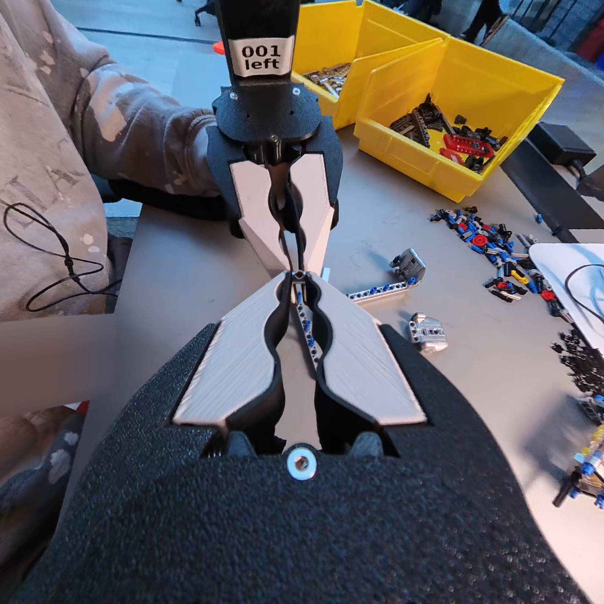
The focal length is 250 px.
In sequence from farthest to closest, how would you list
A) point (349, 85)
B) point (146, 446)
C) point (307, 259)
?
1. point (349, 85)
2. point (307, 259)
3. point (146, 446)

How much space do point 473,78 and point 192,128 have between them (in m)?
0.541

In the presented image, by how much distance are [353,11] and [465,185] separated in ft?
1.610

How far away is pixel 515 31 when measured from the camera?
11.896 ft

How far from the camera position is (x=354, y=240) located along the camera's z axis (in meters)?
0.326

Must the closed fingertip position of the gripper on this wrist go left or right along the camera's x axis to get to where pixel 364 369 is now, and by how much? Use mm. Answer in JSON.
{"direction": "right", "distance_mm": 19}

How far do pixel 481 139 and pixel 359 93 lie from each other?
25.7 centimetres

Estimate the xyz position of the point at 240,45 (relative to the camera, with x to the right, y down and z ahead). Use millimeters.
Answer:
(-36, -151, 149)

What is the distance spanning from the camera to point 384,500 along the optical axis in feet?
0.154

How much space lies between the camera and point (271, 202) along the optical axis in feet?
0.556

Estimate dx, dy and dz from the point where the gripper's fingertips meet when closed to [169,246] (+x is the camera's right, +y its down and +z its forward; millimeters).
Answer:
(-151, -48, 135)

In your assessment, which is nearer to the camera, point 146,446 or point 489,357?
point 146,446

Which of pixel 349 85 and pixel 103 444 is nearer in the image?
pixel 103 444

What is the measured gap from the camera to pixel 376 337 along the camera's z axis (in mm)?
90

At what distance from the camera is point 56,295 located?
211 millimetres

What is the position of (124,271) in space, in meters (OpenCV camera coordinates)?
(-0.185, -0.032, 0.265)

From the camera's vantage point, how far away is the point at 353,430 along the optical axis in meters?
0.068

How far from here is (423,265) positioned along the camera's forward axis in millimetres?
264

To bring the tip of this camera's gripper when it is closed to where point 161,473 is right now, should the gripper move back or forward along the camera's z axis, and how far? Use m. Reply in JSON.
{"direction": "back", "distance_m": 0.099}

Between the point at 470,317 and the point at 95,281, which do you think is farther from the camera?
the point at 470,317

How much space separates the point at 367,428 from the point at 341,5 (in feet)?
2.495

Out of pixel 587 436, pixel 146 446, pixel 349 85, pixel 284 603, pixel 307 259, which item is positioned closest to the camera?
pixel 284 603

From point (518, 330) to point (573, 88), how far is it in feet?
14.186

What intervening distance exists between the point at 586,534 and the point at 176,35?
3.448 meters

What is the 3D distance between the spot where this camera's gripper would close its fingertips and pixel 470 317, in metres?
0.235

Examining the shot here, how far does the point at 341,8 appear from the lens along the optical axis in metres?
0.506

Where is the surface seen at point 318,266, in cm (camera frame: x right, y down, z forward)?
(1.0, -2.3, 16.4)
